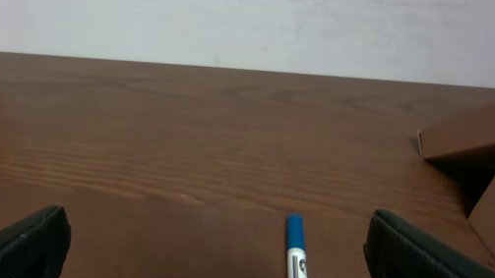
- gripper advance to level with the blue marker: 110 mm
- alignment offset from the gripper's centerline to the blue marker: 67 mm to the right, 148 mm down
